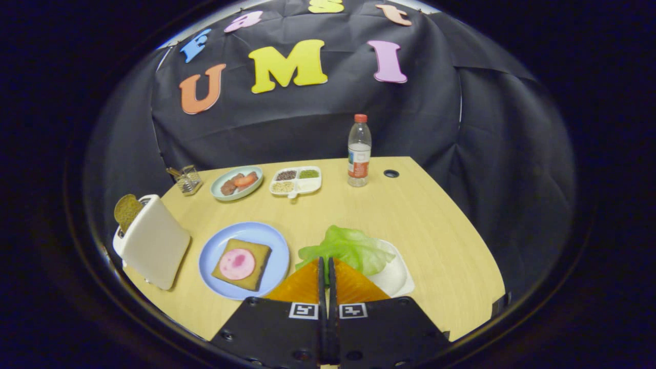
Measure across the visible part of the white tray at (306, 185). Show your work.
Real size ≈ 16.9 cm
Edge pixels: (269, 185), (321, 180)
Size in pixels = √((321 − 269)² + (185 − 180)²) = 52 px
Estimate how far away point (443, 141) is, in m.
0.728
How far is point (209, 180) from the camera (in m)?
0.596
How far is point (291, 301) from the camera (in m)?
0.069
